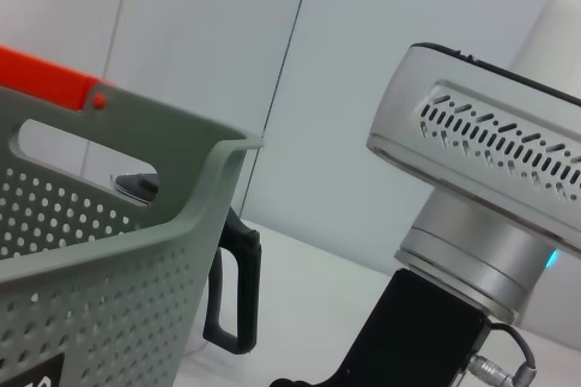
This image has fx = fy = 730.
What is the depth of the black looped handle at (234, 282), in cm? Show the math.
Real size ≈ 9.7 cm
Edge pixels: (228, 352), (241, 222)
Size in pixels = √((241 − 228)² + (352 − 222)²) = 131 px
Distance from the camera = focal length × real size ÷ size in pixels = 730 × 9.7 ÷ 131 = 54.1 cm
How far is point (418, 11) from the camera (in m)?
0.88
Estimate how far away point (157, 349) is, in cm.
34.6
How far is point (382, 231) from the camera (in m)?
0.92
